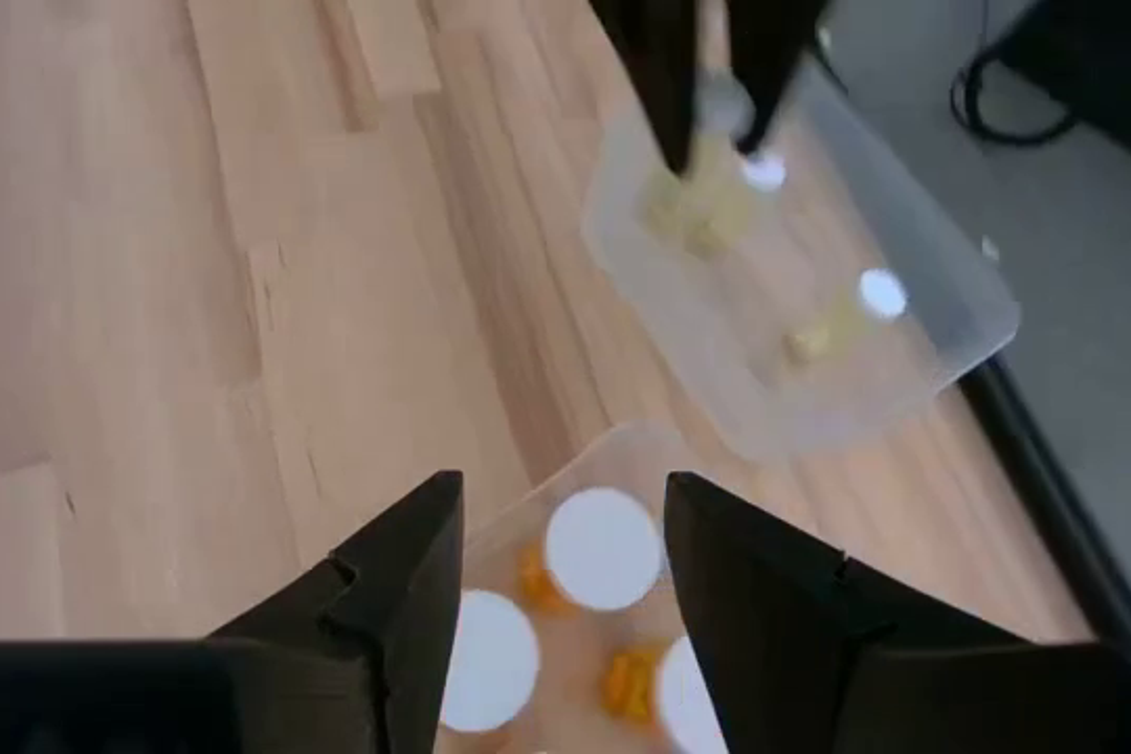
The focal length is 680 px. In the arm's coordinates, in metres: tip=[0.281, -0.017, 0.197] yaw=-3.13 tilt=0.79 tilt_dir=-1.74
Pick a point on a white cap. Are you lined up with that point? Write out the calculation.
White cap: at (604, 543)
Where the gripper would land if lowered vertically: (451, 616)
Error right in the picture ≈ 0.049 m
Error up in the picture ≈ 0.020 m
Picture right, in the arm's axes = (cos(yaw), sin(yaw)) = (cos(-3.13), sin(-3.13)) = (-1.000, -0.012)
Picture up, in the arm's axes = (-sin(yaw), cos(yaw)) = (0.012, -1.000)
Move = error right × picture right + error up × picture up = 0.049 × (-1.000, -0.012) + 0.020 × (0.012, -1.000) = (-0.049, -0.021) m
Goal = tip + move = (0.281, -0.017) + (-0.049, -0.021) = (0.232, -0.038) m
Distance to move = √((-0.049)² + (-0.021)²) = 0.053 m
Lined up (within 0.02 m)? 0.053 ≥ 0.02, so no
